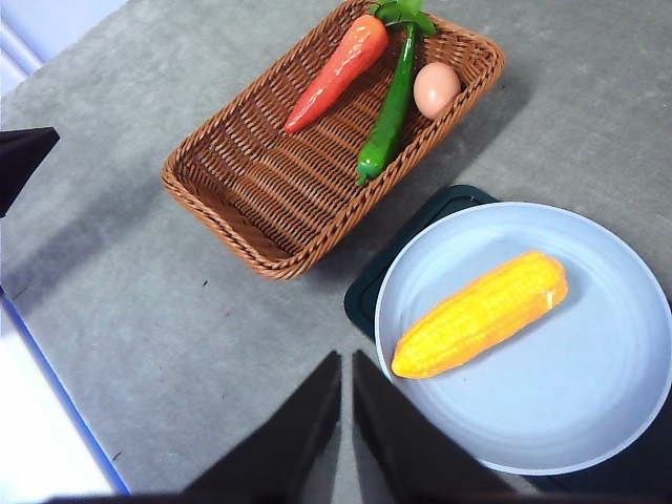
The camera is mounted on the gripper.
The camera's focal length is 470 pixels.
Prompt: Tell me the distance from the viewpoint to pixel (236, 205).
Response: 465 mm

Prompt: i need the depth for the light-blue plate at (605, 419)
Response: 309 mm

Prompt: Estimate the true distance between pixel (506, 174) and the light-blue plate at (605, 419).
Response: 215 mm

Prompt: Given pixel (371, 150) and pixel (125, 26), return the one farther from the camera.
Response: pixel (125, 26)

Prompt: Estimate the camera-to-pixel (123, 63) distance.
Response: 644 mm

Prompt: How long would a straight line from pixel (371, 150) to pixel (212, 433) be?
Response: 267 mm

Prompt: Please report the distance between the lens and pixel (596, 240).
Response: 355 mm

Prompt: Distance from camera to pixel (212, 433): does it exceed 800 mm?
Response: no

